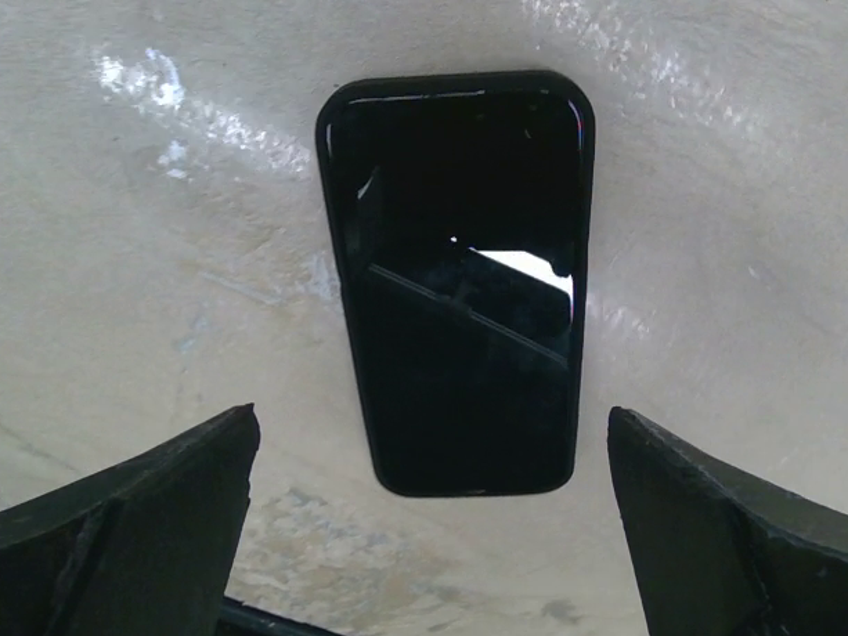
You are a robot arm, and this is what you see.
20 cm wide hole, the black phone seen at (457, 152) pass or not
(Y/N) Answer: Y
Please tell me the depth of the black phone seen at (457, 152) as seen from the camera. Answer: About 16.2 cm
